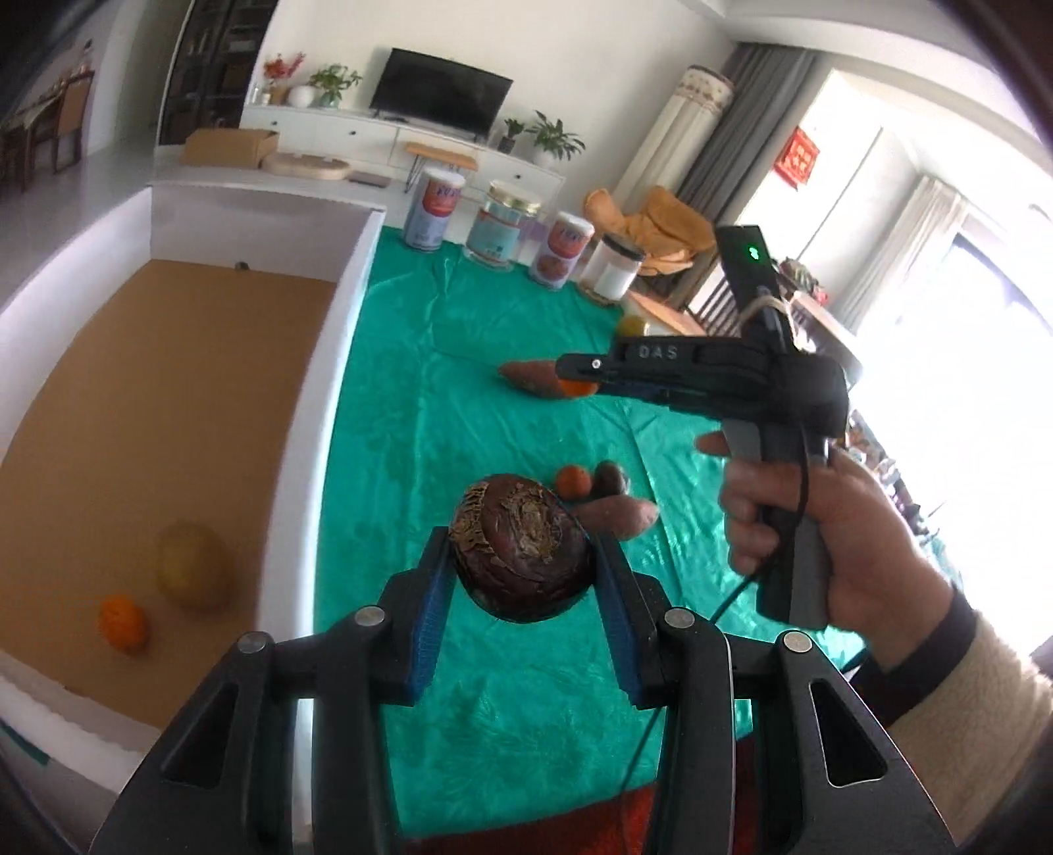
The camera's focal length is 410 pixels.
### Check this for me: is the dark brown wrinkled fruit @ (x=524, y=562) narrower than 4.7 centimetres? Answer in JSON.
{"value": true}

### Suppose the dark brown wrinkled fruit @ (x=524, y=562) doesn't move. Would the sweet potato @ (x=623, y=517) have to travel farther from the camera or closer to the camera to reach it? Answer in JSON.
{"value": "closer"}

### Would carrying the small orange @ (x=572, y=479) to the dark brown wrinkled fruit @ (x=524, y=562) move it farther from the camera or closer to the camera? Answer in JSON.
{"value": "closer"}

